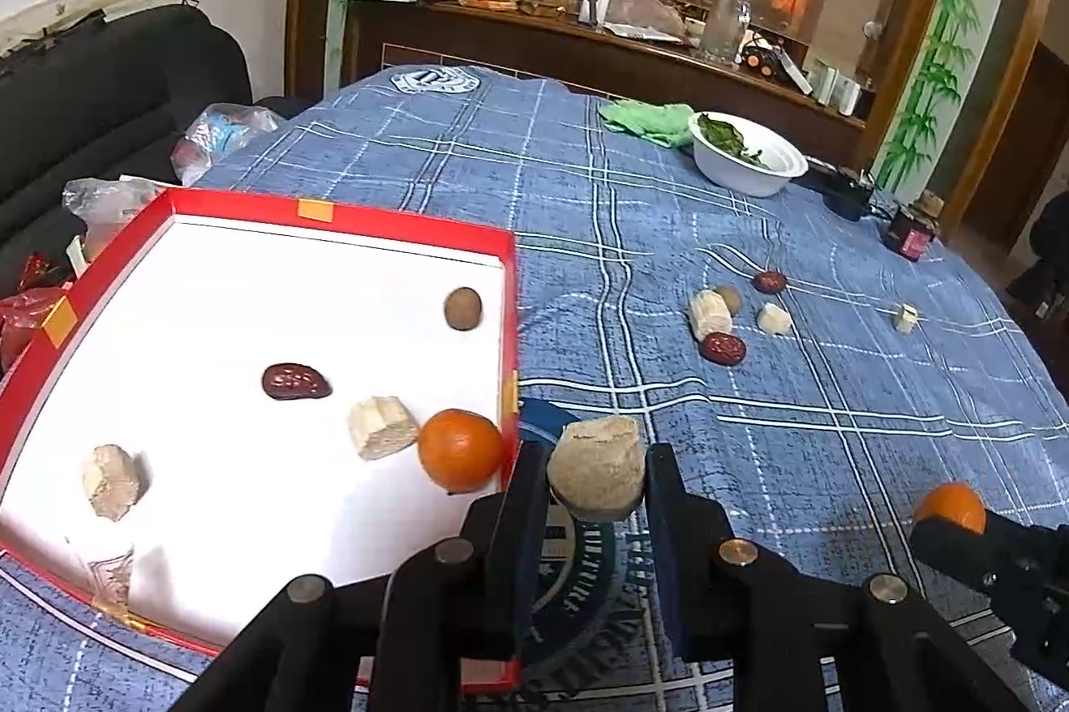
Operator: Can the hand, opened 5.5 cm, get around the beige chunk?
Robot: Yes
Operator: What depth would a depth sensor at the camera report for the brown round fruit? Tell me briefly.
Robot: 24.6 cm.
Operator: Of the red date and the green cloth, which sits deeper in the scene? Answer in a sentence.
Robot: It would be the green cloth.
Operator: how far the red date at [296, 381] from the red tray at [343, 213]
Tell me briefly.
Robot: Looks like 12.8 cm.
